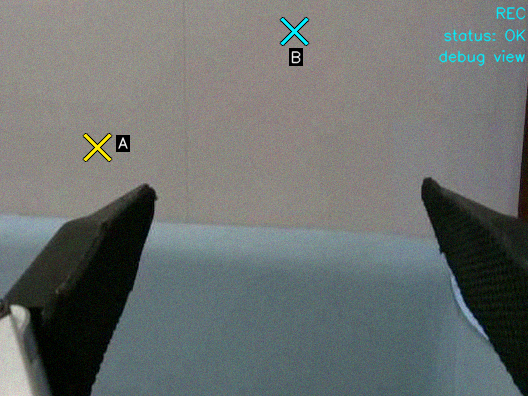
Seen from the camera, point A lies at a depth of 80.2 cm.
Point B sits 70.2 cm from the camera.
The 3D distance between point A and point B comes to 51.6 cm.
